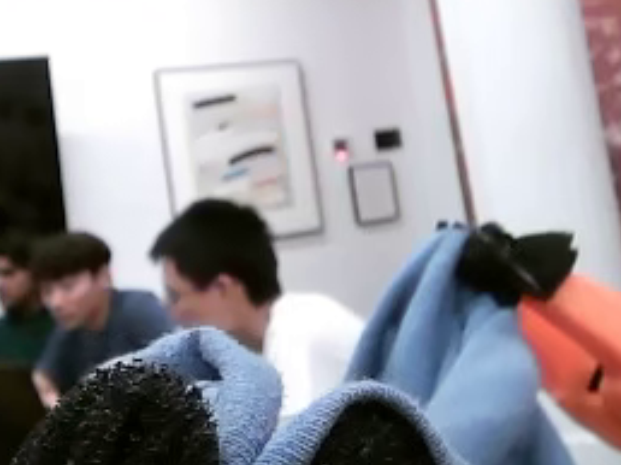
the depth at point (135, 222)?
3.03 metres.
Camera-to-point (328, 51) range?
3.27 metres.
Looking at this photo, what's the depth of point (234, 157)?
3.13 metres.
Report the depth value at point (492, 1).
1.84 metres.
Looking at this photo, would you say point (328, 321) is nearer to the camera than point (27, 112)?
Yep.
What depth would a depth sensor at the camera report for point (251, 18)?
3.17 metres.
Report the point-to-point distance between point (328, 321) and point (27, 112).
2.01 metres.
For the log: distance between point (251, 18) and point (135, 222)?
0.92 metres.
